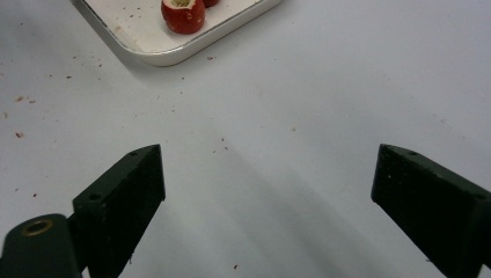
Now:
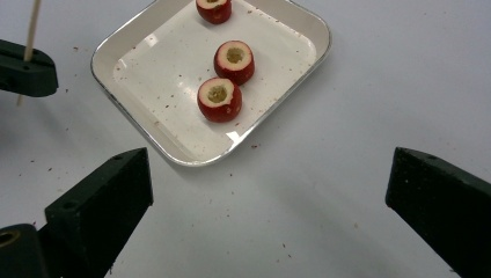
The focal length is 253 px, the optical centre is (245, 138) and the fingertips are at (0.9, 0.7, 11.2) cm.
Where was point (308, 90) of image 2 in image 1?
[268, 21]
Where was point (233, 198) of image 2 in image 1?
[181, 97]
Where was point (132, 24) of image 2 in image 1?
out of view
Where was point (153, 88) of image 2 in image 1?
[121, 0]
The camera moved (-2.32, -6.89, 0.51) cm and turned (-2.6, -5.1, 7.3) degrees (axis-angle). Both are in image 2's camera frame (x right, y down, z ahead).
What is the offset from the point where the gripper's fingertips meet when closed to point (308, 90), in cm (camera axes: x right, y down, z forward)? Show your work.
In image 1: (268, 21)
Lens distortion: small
Without the rotation = (268, 21) rotated by (2.6, 5.1, -7.3) degrees = (275, 2)
Disparity in y = 2 - 90 = -88 px
Pixels from centre = 2 - 138 = -136 px
Depth = (focal length · move down - pixels from centre · move ahead) / disparity = (253 · (-6.89) - (-136) · 0.51) / (-88) = (-1743.17 - (-69.36)) / (-88) = -1673.81 / (-88) = 19.0 cm
Right of the camera = (x - centre x) · depth / focal length = (308 - 245) · 19.0 / 253 = 4.7 cm
Down from the camera = (y - centre y) · depth / focal length = (90 - 138) · 19.0 / 253 = -3.6 cm
From the fingertips = (right, down, depth) - fingertips = (4.7, -3.6, 19.0) - (0.9, 0.7, 11.2) = (3.8, -4.3, 7.8) cm
If I closed now, would that point be between the fingertips? no
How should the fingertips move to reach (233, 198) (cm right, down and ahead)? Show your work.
In image 1: (181, 97)
Lens distortion: small
Without the rotation = (181, 97) rotated by (2.6, 5.1, -7.3) degrees = (199, 93)
Disparity in y = 93 - 198 = -105 px
Pixels from centre = 93 - 138 = -45 px
Depth = (focal length · move down - pixels from centre · move ahead) / disparity = (253 · (-6.89) - (-45) · 0.51) / (-105) = (-1743.17 - (-22.95)) / (-105) = -1720.22 / (-105) = 16.4 cm
Right of the camera = (x - centre x) · depth / focal length = (233 - 245) · 16.4 / 253 = -0.8 cm
Down from the camera = (y - centre y) · depth / focal length = (198 - 138) · 16.4 / 253 = 3.9 cm
From the fingertips = (right, down, depth) - fingertips = (-0.8, 3.9, 16.4) - (0.9, 0.7, 11.2) = (-1.7, 3.2, 5.2) cm
If I closed now, would that point be between the fingertips? no
